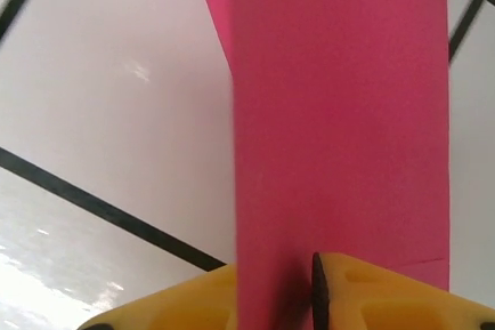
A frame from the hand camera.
Question: Is the folded paper located at column 343, row 62 on the gripper's right or left side?
Answer: right

